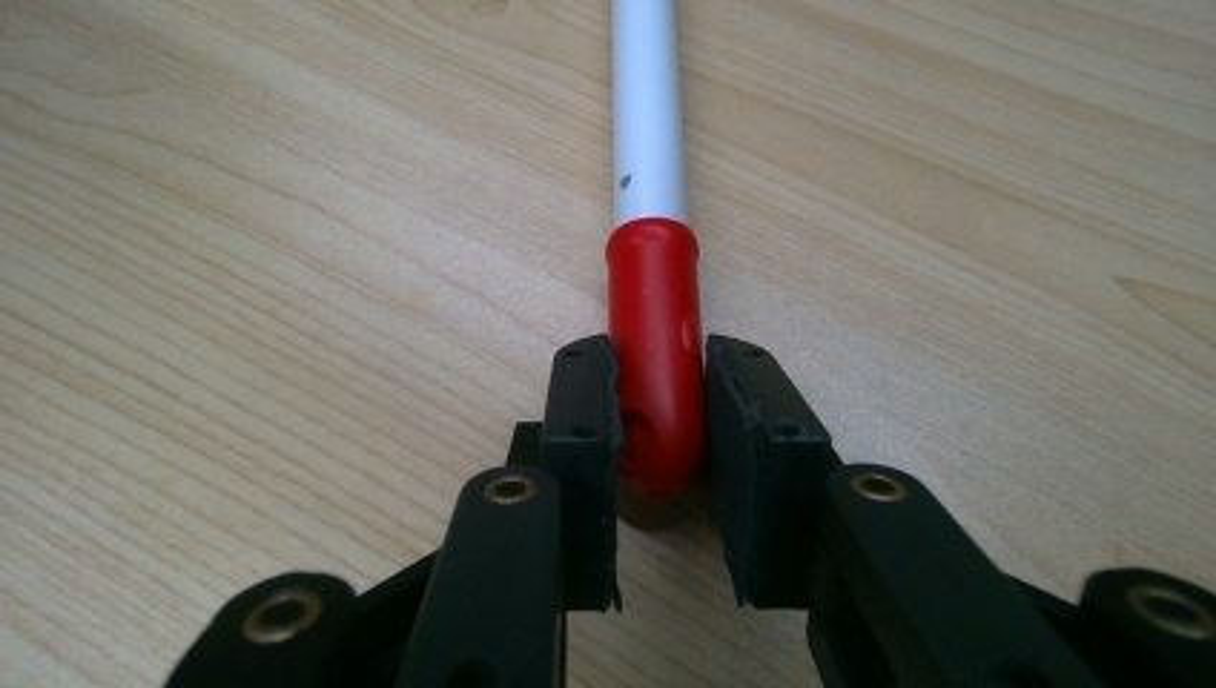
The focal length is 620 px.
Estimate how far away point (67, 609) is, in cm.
9.9
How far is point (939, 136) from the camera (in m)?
0.140
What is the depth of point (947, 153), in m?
0.138
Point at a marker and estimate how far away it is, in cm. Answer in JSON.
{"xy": [652, 245], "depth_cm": 9.8}
